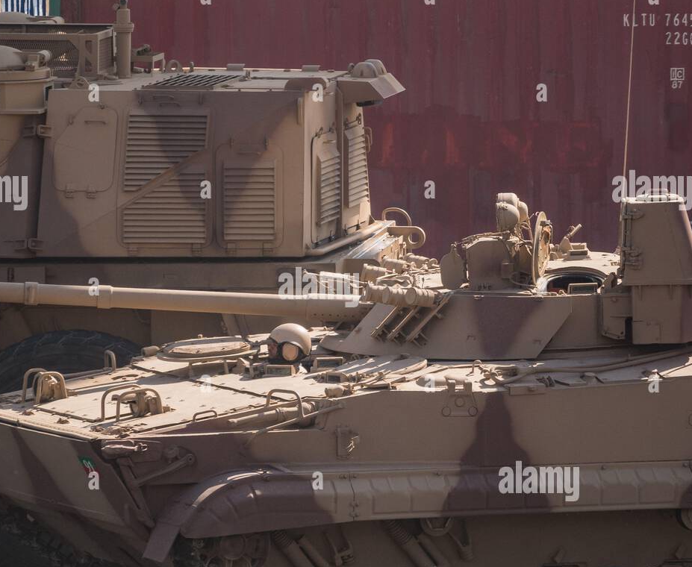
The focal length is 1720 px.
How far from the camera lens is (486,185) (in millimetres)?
22378

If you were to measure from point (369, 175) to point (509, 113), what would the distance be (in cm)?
198

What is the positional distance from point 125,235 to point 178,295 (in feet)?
5.17

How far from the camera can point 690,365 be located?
12844mm

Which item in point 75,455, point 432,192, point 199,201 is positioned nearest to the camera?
point 75,455

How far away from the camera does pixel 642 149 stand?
72.9 feet

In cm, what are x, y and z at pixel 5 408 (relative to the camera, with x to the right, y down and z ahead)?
(-259, 95, 1306)

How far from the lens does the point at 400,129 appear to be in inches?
882

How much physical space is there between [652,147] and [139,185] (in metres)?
9.00

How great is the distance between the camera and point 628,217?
12893 millimetres

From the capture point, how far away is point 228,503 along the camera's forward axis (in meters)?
11.8

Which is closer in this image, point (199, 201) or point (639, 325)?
point (639, 325)

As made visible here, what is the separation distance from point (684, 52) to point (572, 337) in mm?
9903

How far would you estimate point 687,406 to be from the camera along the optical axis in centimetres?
1261

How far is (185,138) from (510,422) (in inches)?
183

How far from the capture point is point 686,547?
42.9 ft

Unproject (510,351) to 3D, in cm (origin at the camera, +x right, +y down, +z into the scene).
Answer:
(126, 52, 1315)

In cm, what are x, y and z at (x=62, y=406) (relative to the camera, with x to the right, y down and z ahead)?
(-213, 92, 1290)

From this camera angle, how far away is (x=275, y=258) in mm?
15571

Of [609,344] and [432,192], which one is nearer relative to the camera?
[609,344]

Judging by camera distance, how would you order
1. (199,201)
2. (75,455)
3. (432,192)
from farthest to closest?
(432,192) → (199,201) → (75,455)

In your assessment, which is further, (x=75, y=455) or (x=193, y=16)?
(x=193, y=16)

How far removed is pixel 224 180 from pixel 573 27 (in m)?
8.10
